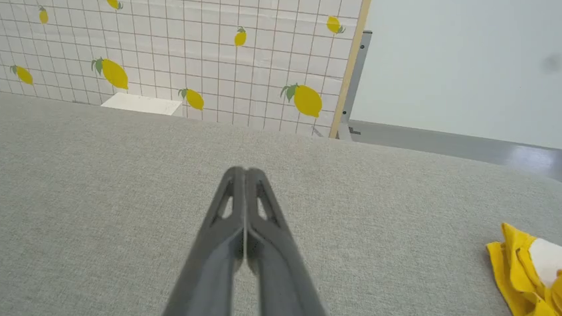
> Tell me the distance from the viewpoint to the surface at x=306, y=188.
Maybe 35.4 centimeters.
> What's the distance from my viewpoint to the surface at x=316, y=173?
Its depth is about 38.3 centimeters.
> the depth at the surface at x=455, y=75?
106.0 centimeters or so.
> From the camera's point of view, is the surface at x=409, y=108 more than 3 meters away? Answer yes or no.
no
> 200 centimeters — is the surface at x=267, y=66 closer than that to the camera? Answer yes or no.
yes
